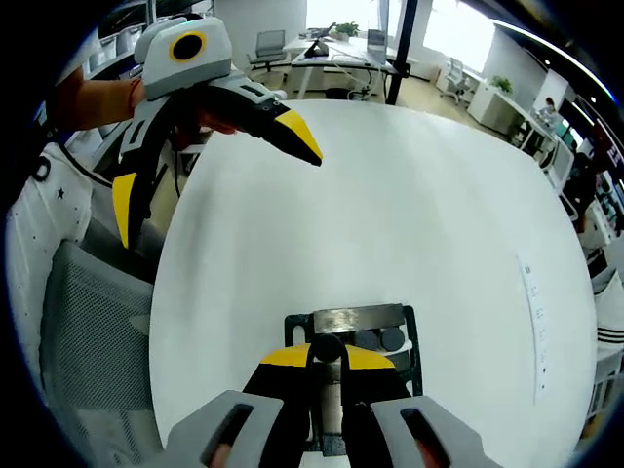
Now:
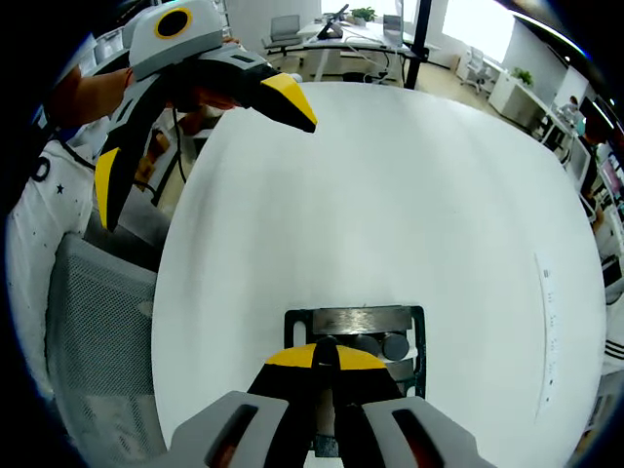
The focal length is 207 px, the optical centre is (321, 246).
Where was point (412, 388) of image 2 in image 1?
[410, 382]
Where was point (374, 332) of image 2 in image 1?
[371, 328]
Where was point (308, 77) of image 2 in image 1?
[292, 93]
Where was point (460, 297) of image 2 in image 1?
[446, 296]
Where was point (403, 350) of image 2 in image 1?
[399, 342]
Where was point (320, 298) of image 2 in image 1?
[314, 301]
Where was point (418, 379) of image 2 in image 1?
[414, 374]
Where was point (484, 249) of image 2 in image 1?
[465, 251]
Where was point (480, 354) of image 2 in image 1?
[470, 347]
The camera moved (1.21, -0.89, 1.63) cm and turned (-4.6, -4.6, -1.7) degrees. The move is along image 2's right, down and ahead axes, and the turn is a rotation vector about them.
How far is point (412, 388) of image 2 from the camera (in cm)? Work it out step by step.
Same point in image 1: (410, 382)
Lens distortion: too large to triangulate
Estimated depth ~ 15.9 cm
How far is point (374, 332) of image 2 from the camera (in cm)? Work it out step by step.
Same point in image 1: (371, 328)
Lens distortion: too large to triangulate
Estimated depth ~ 14.4 cm
